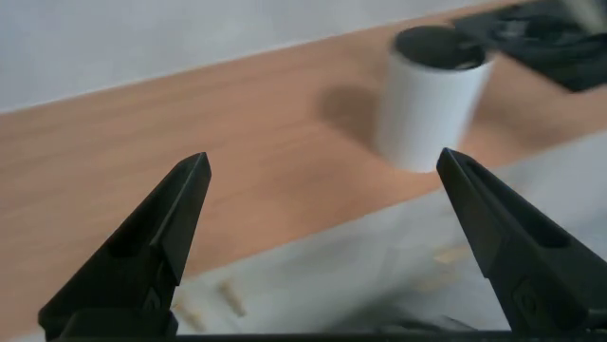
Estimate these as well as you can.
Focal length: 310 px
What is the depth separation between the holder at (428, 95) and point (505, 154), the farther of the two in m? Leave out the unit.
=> 0.137
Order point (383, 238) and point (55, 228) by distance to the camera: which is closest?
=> point (55, 228)
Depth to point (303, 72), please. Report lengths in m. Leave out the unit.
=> 0.770
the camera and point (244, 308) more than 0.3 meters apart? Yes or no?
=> yes
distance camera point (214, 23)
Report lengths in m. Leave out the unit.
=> 0.768
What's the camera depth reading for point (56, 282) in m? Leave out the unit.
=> 0.433
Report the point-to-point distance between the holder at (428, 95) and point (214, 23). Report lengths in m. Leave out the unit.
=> 0.591
